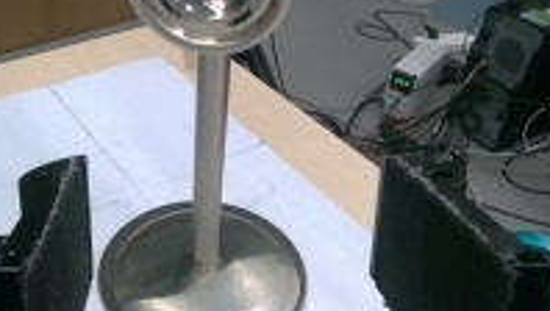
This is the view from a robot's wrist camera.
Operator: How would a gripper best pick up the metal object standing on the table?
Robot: Grip its upright post and lift straight up
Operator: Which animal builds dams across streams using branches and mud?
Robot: The beaver
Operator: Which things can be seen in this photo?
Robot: Metal stand, gripper fingers, table, white sheet, cables, electronics
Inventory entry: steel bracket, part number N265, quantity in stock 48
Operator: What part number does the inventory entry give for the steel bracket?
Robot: N265
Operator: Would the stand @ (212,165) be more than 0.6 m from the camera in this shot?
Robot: No.
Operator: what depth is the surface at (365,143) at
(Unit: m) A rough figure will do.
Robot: 1.72
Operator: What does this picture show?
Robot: A shiny metal stand with a round base and a slim post sits on a white-covered table between two black gripper fingers, with tangled cables and electronics in the background.
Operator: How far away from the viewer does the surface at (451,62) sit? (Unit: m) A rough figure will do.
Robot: 1.96
